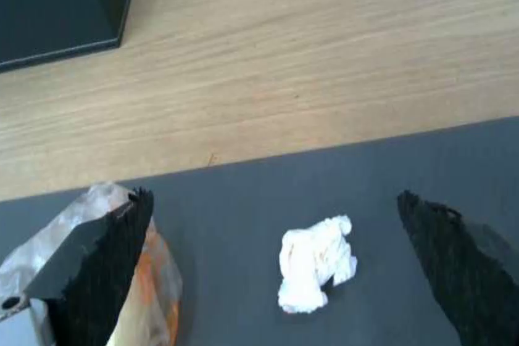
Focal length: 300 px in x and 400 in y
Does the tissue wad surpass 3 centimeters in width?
yes
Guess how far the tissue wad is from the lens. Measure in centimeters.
18.9
